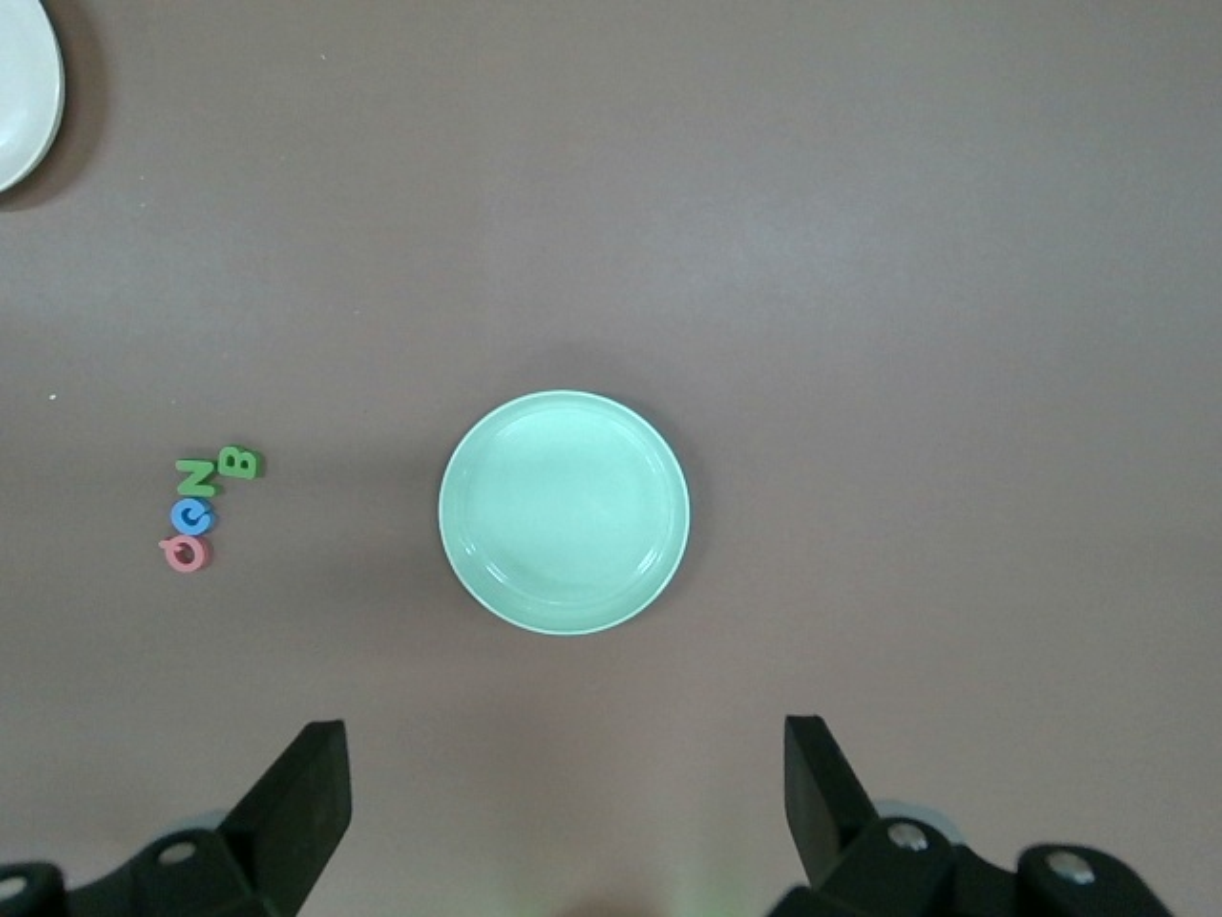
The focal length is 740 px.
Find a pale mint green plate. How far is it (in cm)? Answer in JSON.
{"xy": [562, 514], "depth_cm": 60.5}
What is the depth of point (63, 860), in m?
0.672
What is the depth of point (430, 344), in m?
0.590
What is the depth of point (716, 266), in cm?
57.5
